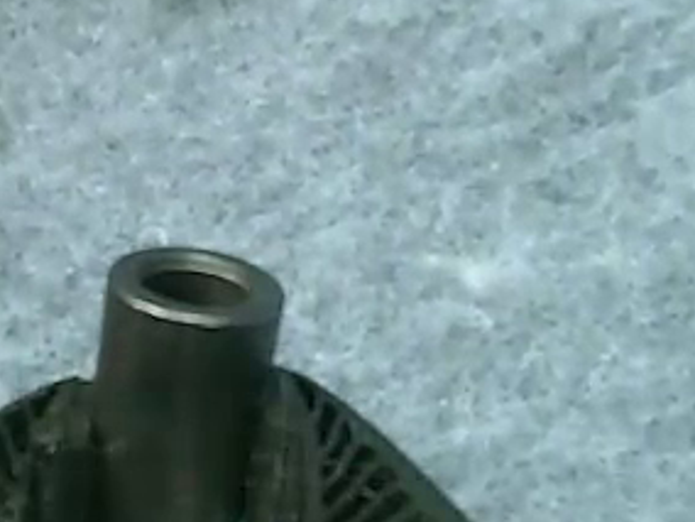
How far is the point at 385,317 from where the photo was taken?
0.15 m

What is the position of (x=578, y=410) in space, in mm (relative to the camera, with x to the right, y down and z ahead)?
(30, 19, 148)

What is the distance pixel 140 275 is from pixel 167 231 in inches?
1.80

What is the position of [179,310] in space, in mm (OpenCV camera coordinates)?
(-15, 5, 101)

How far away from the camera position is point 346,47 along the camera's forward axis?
0.497ft

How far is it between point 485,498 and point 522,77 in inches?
2.20

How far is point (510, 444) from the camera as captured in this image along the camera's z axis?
0.15 meters

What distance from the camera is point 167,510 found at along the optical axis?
0.11 meters

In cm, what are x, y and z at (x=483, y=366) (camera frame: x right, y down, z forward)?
(1.8, 1.4, 14.9)

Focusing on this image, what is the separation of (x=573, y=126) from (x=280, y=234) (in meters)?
0.04

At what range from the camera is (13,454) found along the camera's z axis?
0.340 feet

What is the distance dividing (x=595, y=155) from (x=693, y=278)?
2.0 centimetres

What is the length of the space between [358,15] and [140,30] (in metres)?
0.03

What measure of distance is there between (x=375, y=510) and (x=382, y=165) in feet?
0.20

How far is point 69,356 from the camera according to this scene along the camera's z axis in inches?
6.13

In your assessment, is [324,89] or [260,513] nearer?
[260,513]

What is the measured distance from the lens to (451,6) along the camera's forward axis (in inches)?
5.91

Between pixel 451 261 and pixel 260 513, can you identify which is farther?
pixel 451 261

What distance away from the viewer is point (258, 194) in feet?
0.50

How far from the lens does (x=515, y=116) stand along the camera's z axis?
14.9 cm
